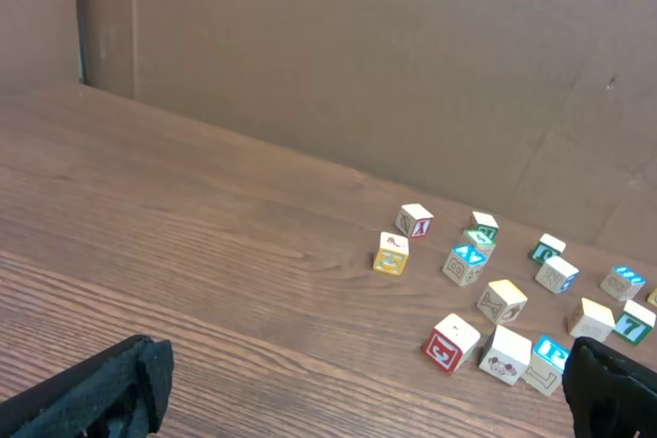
width check, the butterfly cube at (453, 340) vs 63 mm: is it wider
No.
